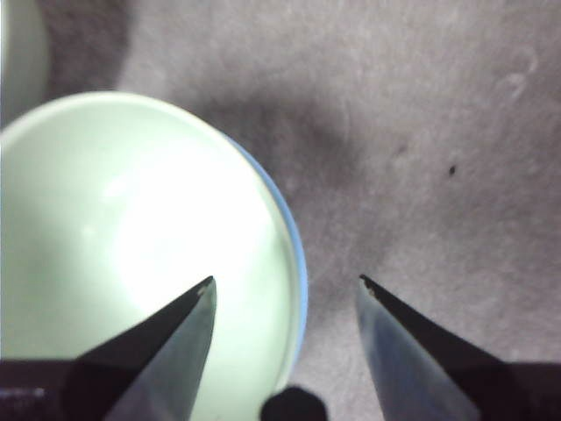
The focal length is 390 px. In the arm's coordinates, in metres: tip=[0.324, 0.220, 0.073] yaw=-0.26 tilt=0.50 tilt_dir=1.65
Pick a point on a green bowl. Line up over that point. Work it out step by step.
Green bowl: pixel (132, 238)
Spot straight below the gripper: (287, 285)
Gap right in the image ≈ -0.085 m
Gap up in the image ≈ 0.017 m
Image right, in the arm's axes = (cos(yaw), sin(yaw)) = (cos(-0.26), sin(-0.26)) = (0.966, -0.257)
Image up, in the arm's axes = (-sin(yaw), cos(yaw)) = (0.257, 0.966)
Move = gap right × image right + gap up × image up = -0.085 × (0.966, -0.257) + 0.017 × (0.257, 0.966) = (-0.078, 0.038) m
New position = tip + move = (0.324, 0.220) + (-0.078, 0.038) = (0.246, 0.258) m
Distance to move = √((-0.078)² + 0.038²) = 0.087 m
Lined up before the move (within 0.02 m)? 0.087 ≥ 0.02, so no
